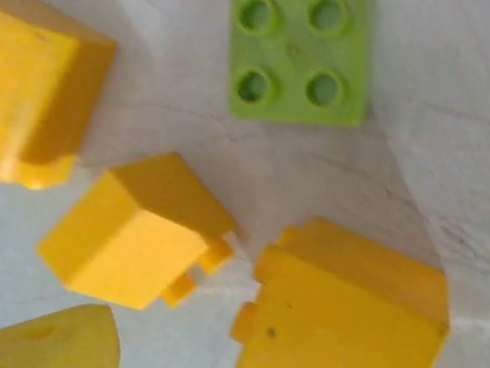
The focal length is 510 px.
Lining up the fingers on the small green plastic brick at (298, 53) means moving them zero centimetres to the left and four centimetres up.
